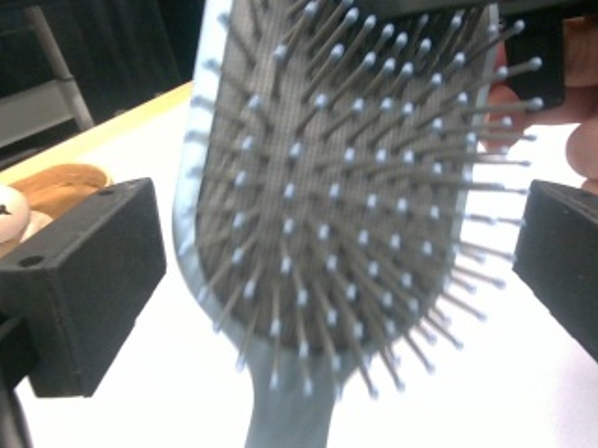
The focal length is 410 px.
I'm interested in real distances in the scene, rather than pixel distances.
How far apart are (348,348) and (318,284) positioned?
0.052 ft

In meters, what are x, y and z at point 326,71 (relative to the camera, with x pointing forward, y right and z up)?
(0.086, 0.006, 0.032)

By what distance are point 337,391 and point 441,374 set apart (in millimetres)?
144

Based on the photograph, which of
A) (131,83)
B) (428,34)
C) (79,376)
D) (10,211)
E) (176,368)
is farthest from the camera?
(131,83)

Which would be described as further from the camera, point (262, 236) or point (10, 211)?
point (10, 211)

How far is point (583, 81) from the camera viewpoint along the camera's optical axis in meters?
0.128

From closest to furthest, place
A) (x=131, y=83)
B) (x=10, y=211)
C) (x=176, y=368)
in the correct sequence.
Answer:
1. (x=10, y=211)
2. (x=176, y=368)
3. (x=131, y=83)

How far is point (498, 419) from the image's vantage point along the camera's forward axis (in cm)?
18.8

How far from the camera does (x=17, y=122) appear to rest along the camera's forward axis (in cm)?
157.4

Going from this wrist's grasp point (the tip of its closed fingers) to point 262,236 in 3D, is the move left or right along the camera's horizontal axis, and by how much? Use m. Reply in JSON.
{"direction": "left", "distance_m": 0.018}

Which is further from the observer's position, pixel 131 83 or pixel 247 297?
pixel 131 83

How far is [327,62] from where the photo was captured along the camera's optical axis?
8.4 cm

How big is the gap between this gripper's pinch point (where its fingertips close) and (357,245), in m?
0.021

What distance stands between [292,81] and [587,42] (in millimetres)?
99

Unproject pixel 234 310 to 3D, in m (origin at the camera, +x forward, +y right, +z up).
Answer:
(0.088, -0.014, -0.019)

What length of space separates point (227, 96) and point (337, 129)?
25mm

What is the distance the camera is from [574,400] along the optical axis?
189mm

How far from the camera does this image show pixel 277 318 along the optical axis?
0.087 metres

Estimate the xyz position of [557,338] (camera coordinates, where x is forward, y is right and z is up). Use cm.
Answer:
(21.6, 14.4, -6.4)

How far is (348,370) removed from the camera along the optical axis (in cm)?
8.8

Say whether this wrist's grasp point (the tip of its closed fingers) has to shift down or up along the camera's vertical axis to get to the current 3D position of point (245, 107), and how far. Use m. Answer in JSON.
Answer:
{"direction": "up", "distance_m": 0.021}

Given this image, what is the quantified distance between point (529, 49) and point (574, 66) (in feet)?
0.061

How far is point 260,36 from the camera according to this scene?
0.087 metres

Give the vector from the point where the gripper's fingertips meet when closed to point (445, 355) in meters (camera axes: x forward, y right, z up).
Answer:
(0.110, 0.070, -0.076)

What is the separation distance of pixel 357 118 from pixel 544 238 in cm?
4.8

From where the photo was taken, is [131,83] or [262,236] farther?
[131,83]

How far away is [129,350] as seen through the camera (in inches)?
9.44
